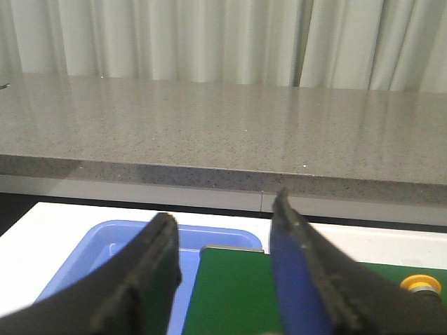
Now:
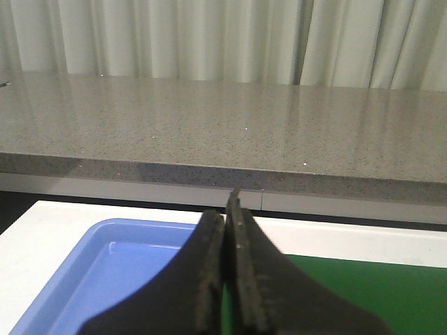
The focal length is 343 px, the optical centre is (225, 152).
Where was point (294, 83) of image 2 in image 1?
[293, 85]
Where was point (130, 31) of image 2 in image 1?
[130, 32]
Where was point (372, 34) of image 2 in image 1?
[371, 36]
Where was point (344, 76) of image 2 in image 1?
[344, 77]
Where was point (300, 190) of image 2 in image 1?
[300, 192]
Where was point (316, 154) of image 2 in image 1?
[315, 156]
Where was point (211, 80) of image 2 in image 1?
[211, 81]
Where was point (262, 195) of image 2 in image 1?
[262, 196]
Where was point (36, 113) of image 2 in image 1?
[36, 115]
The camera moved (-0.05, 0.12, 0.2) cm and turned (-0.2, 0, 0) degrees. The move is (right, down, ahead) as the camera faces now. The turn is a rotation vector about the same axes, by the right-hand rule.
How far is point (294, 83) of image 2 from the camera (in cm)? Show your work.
Match in image 1: (293, 85)
Lens distortion: small
With the camera's turn undone = (293, 85) rotated by (0.2, 0, 0) degrees = (293, 84)
Disparity in x = 293 − 294 = -1 px, too small to triangulate
Depth ≈ 114.4 cm
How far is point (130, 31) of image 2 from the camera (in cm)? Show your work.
Match in image 1: (130, 32)
Lens distortion: small
With the camera's turn undone = (130, 32) rotated by (0.2, 0, 0) degrees = (130, 31)
Disparity in x = 130 − 130 = 0 px, too small to triangulate
Depth ≈ 114.2 cm
